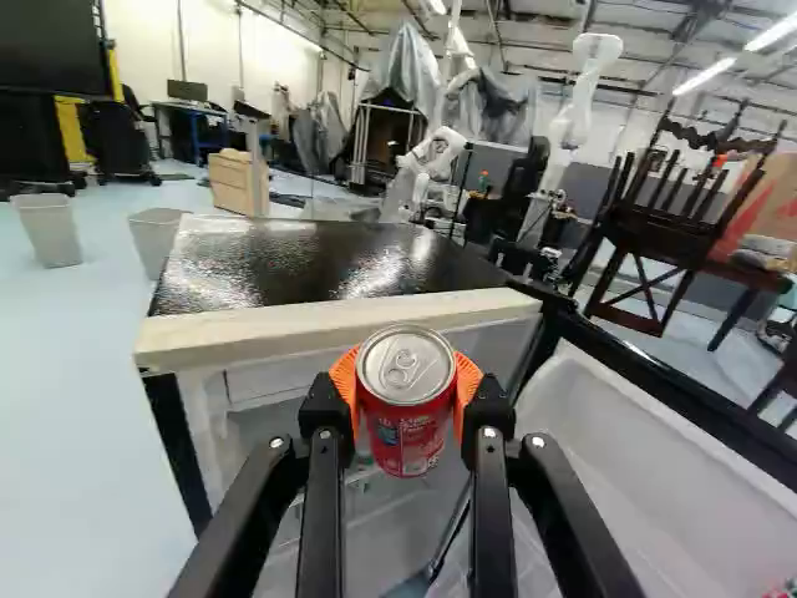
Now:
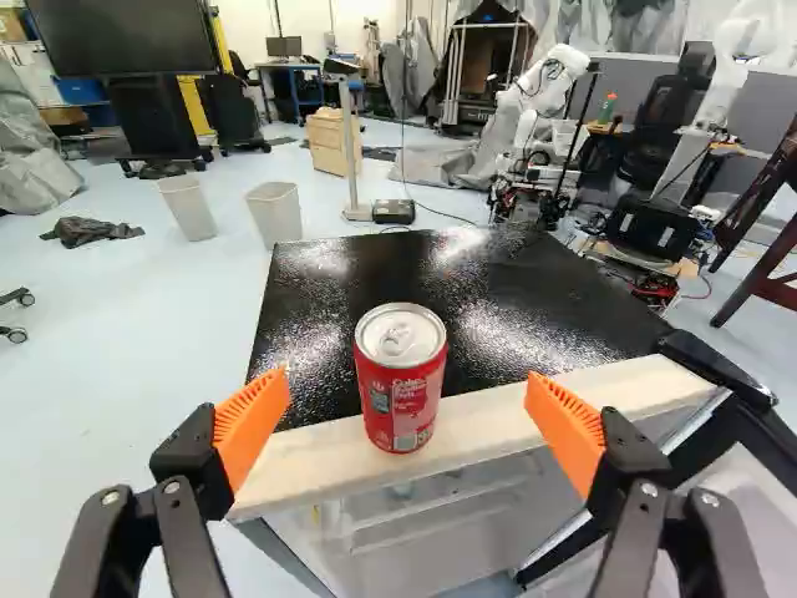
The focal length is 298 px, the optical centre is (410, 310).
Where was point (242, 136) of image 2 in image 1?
[126, 167]
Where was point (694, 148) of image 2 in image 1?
[540, 208]
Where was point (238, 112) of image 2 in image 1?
[125, 140]
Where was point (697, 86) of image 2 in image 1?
[540, 168]
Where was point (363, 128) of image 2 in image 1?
[270, 176]
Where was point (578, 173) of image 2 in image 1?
[464, 226]
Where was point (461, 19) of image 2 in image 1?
[366, 99]
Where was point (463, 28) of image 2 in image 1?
[368, 107]
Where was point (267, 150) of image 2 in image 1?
[156, 183]
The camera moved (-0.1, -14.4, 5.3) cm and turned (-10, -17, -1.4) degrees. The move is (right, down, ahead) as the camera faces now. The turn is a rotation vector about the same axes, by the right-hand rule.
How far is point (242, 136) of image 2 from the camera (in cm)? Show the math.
In image 1: (126, 167)
Lens distortion: small
Corrected for the turn = (126, 167) rotated by (10, 17, 1.4) degrees = (247, 129)
Disparity in y = 129 − 136 = -7 px, too small to triangulate
Depth by eye ≈ 402.4 cm
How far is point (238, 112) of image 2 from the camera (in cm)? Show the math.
In image 1: (125, 140)
Lens distortion: too large to triangulate
Depth by eye ≈ 383.4 cm
